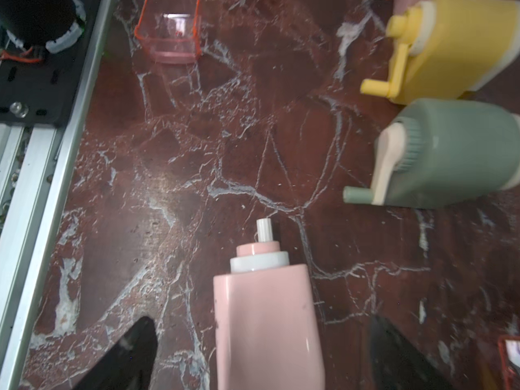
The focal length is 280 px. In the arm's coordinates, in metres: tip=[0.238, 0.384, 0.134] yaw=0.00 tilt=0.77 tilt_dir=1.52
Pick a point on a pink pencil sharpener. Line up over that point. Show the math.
Pink pencil sharpener: at (267, 335)
Where the gripper would land: (256, 309)
Gap right in the image: about 0.006 m
Gap up in the image: about -0.011 m
Image right, in the arm's axes = (cos(yaw), sin(yaw)) = (cos(0.00), sin(0.00)) = (1.000, 0.000)
Image up, in the arm's axes = (-sin(yaw), cos(yaw)) = (0.000, 1.000)
Move = gap right * image right + gap up * image up = 0.006 * (1.000, 0.000) + (-0.011) * (0.000, 1.000) = (0.006, -0.011) m
Target = tip + move = (0.238, 0.384) + (0.006, -0.011) = (0.244, 0.373) m
Length of the move = sqrt(0.006^2 + (-0.011)^2) = 0.013 m
Lined up already (within 0.02 m)? 0.013 < 0.02, so yes
